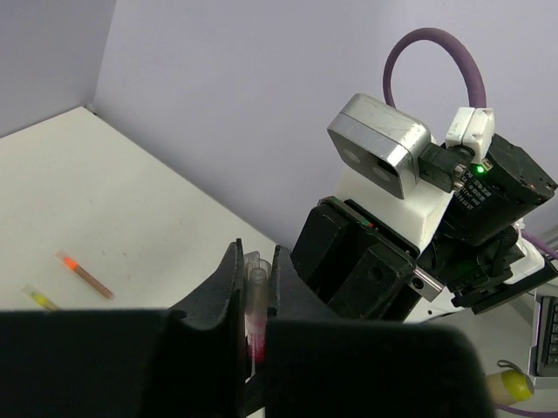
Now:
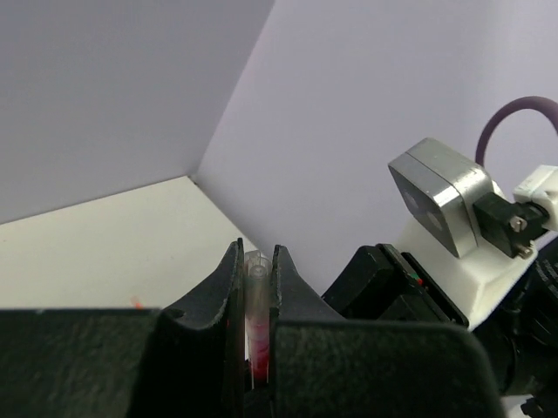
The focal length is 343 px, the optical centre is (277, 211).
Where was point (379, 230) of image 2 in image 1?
[303, 141]
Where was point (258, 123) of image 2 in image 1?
[157, 35]
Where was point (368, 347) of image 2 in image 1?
on the gripper
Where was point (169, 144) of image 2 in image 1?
[52, 71]
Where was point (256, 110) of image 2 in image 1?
[152, 18]
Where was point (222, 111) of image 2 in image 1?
[110, 23]
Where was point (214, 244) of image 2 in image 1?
[134, 179]
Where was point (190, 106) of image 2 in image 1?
[67, 18]
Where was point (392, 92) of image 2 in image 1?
out of view
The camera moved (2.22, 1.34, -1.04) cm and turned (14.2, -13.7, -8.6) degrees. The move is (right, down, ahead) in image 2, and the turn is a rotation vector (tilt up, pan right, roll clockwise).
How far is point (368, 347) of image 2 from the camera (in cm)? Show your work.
In image 1: it moves with the camera, so can't triangulate
Depth by eye ~ 3.3 cm
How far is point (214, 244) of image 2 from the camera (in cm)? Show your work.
In image 1: (134, 179)
Lens distortion: small
Corrected for the turn = (134, 179) rotated by (-14.2, 13.7, 8.6) degrees = (223, 250)
Shift in x = 223 - 214 = 9 px, too small to triangulate
Depth by eye ~ 82.3 cm
